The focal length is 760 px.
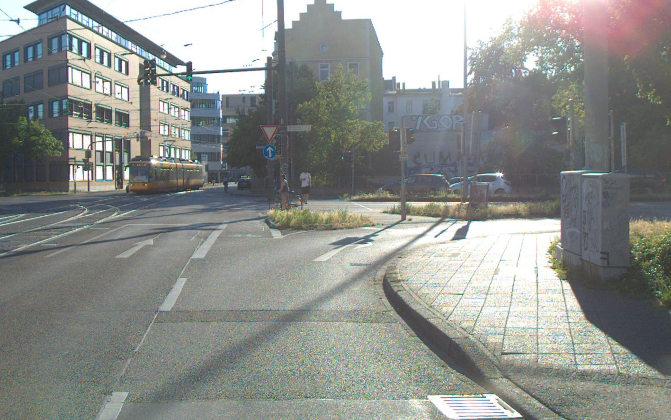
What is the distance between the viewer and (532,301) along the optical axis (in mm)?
8910

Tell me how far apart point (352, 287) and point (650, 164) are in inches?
1888

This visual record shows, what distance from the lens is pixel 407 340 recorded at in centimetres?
758

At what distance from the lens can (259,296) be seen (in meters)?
10.2

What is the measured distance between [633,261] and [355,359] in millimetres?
4792

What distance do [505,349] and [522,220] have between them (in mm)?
20922

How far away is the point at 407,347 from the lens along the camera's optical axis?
728 centimetres

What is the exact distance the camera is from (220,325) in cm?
810

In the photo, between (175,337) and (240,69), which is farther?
(240,69)

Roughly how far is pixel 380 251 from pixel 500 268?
459 centimetres

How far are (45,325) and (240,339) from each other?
2.25m

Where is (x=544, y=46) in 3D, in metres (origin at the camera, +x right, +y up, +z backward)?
(21.33, 15.89, -78.76)

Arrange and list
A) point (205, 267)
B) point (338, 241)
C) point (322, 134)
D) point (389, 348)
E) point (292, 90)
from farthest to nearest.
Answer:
1. point (292, 90)
2. point (322, 134)
3. point (338, 241)
4. point (205, 267)
5. point (389, 348)

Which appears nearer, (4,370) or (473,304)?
(4,370)

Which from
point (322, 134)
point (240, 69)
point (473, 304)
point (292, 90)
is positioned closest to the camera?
point (473, 304)

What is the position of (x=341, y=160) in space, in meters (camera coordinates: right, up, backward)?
(0.44, 3.64, -58.65)

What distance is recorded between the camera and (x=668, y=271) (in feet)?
30.7

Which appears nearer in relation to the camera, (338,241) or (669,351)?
(669,351)

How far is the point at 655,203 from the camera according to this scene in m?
34.1

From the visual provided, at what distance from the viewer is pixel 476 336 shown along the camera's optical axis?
23.6ft

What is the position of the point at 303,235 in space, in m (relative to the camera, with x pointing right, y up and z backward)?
(-0.86, -0.66, -20.46)

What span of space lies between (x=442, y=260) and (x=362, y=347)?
6641 mm

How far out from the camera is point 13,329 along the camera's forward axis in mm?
7687
